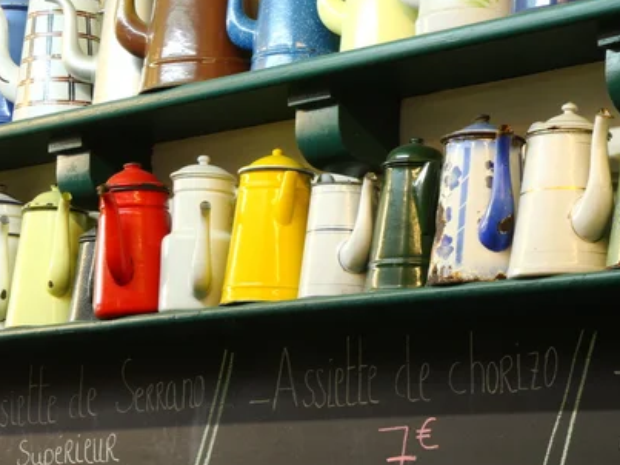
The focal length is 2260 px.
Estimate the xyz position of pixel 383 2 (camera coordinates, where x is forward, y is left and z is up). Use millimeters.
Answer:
(3240, -106, 330)

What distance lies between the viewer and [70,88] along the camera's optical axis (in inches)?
154

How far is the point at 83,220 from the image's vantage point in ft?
12.8

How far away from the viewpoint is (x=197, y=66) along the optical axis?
3.53 meters

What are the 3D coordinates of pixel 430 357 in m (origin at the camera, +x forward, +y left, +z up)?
(3.32, -0.18, -0.18)

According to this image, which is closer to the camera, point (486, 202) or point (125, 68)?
point (486, 202)

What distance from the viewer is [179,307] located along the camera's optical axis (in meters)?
3.40

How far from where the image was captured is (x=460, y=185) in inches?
118

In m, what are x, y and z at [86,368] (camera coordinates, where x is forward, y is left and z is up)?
(4.02, 0.40, -0.24)

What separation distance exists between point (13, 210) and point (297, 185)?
2.64 feet

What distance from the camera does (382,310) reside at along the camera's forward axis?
123 inches

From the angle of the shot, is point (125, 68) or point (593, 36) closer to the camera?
point (593, 36)

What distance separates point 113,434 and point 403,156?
1020 millimetres

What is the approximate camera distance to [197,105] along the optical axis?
11.6ft

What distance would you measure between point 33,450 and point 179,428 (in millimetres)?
431

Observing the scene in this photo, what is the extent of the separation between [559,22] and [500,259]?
32 cm

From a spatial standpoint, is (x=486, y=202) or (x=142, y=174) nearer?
(x=486, y=202)

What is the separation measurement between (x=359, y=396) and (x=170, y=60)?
23.9 inches

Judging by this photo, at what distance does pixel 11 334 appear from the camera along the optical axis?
3.69 meters

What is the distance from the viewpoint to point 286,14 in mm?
3414

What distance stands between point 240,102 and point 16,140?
1.83ft
